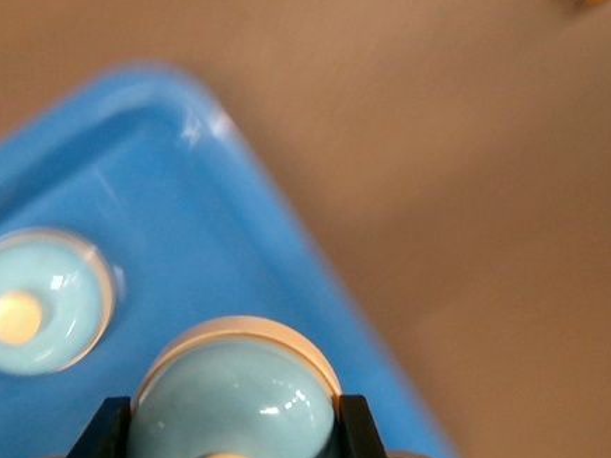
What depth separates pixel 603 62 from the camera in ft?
0.995

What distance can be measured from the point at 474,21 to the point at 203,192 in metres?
0.167

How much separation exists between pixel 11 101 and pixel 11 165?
5.0 centimetres

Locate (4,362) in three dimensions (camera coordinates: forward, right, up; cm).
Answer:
(21.6, -12.4, -5.5)

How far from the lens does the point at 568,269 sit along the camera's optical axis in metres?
0.307

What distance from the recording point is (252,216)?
240 millimetres

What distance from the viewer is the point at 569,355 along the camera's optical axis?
31.1 centimetres

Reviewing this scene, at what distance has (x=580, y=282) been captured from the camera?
1.015 ft

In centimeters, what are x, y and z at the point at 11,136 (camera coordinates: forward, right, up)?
(21.4, -12.1, 3.8)

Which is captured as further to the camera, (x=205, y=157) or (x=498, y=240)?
(x=498, y=240)

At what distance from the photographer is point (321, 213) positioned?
0.916 feet

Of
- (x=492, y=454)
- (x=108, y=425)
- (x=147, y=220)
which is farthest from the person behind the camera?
(x=492, y=454)

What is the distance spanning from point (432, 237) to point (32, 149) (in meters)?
0.198

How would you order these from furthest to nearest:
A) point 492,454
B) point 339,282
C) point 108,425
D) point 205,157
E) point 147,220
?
point 492,454, point 339,282, point 147,220, point 205,157, point 108,425

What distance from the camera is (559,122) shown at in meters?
0.301

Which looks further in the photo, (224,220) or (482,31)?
(482,31)

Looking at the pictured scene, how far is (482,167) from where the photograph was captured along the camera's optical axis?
29.4 cm

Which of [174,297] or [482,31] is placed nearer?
[174,297]

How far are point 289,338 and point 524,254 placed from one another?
0.635ft

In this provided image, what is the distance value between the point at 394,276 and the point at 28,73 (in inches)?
8.18

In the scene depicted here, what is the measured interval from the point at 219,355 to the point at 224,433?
2.0cm

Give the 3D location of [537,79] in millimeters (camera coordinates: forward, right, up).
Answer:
(297, 124, 80)

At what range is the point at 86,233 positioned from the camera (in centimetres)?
25.5
